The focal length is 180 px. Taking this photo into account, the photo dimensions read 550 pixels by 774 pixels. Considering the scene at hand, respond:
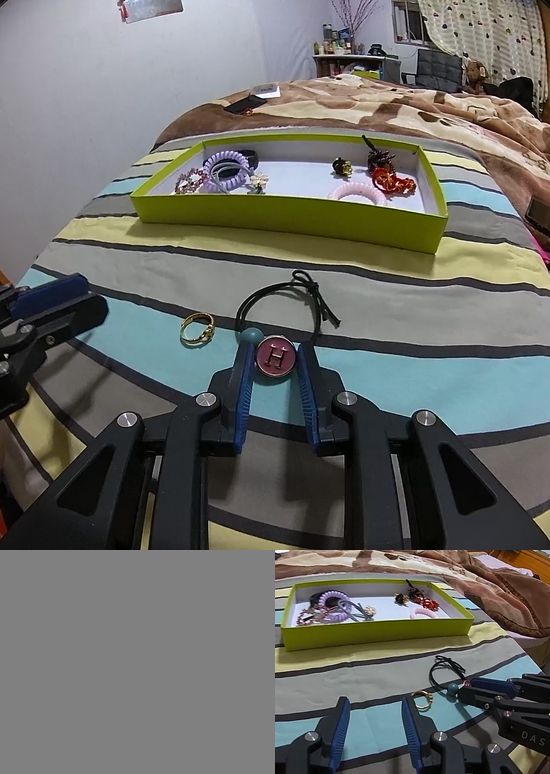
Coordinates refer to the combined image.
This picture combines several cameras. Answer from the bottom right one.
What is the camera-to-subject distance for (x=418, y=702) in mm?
179

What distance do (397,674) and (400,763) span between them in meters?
0.097

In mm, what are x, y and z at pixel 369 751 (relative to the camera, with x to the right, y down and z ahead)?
(-31, 71, 130)

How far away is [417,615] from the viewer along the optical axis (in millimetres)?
303

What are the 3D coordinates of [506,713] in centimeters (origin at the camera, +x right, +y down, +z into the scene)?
(7.2, 3.8, 12.1)

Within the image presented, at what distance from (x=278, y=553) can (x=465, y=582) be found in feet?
3.095

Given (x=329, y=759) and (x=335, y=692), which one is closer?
(x=329, y=759)

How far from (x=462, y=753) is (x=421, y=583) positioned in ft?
1.164

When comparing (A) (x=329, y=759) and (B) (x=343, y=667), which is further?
(B) (x=343, y=667)

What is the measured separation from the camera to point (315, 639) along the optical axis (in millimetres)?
184

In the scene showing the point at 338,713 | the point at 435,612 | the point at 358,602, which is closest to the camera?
the point at 338,713

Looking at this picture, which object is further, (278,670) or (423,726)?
(278,670)

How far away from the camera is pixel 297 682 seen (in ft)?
0.507

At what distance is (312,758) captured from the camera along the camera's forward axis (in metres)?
0.059

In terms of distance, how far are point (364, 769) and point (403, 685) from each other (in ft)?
0.311

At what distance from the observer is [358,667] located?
0.626 feet

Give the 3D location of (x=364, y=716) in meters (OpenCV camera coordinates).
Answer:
(-0.041, 0.048, 0.153)

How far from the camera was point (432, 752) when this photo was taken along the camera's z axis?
0.249 feet

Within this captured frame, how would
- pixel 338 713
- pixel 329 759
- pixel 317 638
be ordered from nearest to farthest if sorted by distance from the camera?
1. pixel 329 759
2. pixel 338 713
3. pixel 317 638

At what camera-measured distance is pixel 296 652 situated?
0.594 ft

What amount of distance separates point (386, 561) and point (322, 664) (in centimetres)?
76.7

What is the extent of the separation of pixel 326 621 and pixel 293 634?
0.074m

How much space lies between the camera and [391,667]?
0.204 metres
